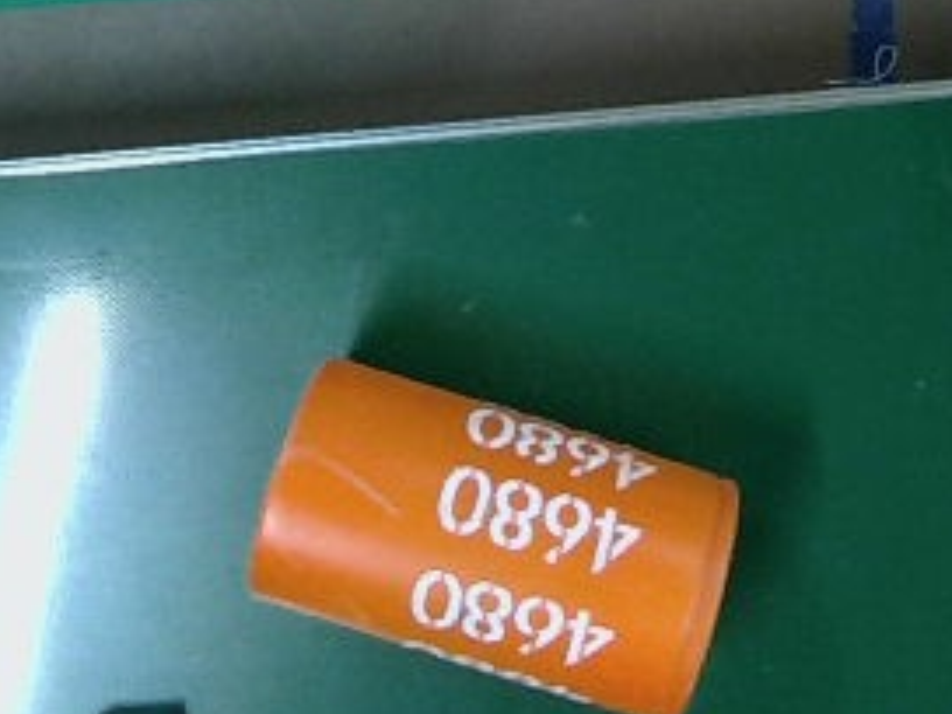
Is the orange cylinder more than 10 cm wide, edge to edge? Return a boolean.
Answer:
false
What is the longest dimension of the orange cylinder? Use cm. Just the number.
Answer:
8.2
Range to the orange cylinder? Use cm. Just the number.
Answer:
28.6
